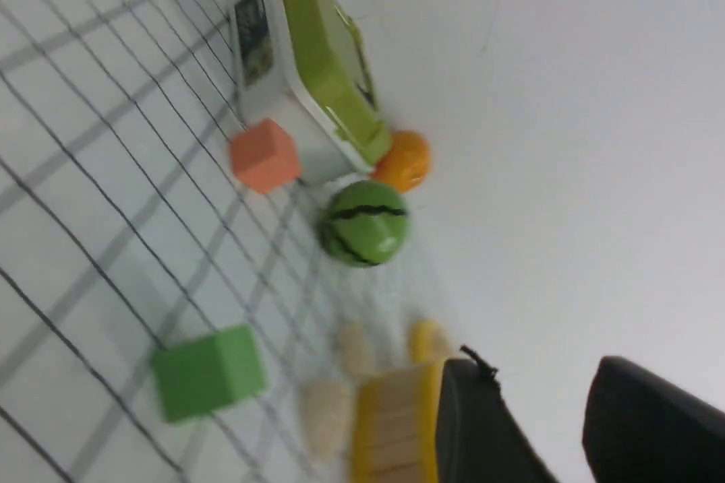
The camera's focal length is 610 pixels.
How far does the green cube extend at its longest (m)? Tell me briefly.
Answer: About 0.049 m, I think.
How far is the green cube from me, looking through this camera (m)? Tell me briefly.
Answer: Depth: 0.270 m.
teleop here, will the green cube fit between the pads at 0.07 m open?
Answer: yes
